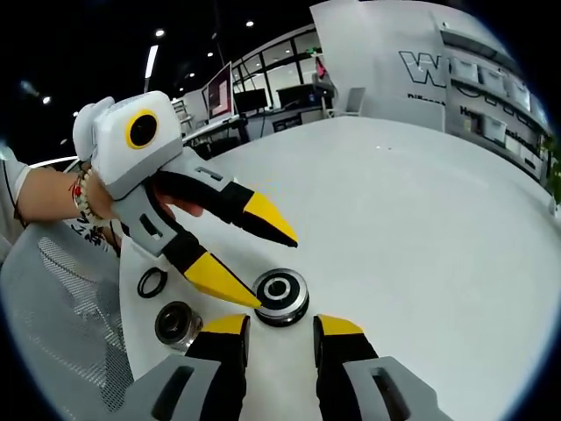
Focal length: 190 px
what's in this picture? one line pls A person's hand holds a yellow-tipped gripper at a round metal part on a white table, seen from a second gripper's fisheye camera.
What is the distance between the camera and the point at (x=422, y=256)? A rough figure will do. Approximately 0.14 meters.
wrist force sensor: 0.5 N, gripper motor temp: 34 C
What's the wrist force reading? 0.5 N
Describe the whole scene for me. A fisheye view looks across a white table in an office-like room, with a gripper's two yellow-tipped fingers at the bottom edge. On the left, a person wearing a beaded bracelet holds a second white and grey gripper with yellow tips over a round metal part, with another round metal part and a black ring nearby. Monitors, shelves and ceiling lights are in the background.
